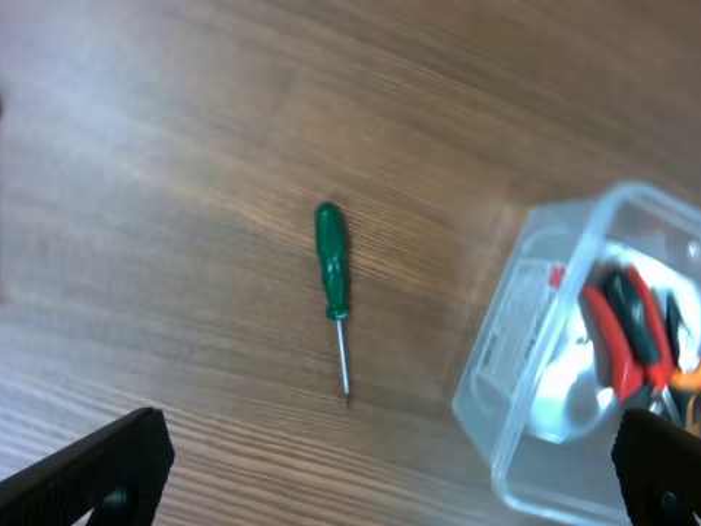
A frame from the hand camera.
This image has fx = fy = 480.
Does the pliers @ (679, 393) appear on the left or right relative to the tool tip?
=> Right.
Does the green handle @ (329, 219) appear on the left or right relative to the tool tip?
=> Left.
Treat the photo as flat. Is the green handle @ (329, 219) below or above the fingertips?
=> Above.
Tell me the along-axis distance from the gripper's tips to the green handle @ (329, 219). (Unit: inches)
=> 7.9 in.
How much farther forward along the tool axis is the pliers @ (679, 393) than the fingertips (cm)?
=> 21.2 cm.
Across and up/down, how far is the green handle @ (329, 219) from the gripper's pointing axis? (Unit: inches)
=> Left by 1.6 in, down by 1.2 in.
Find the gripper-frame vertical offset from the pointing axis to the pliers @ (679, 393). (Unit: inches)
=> Down by 7.0 in.
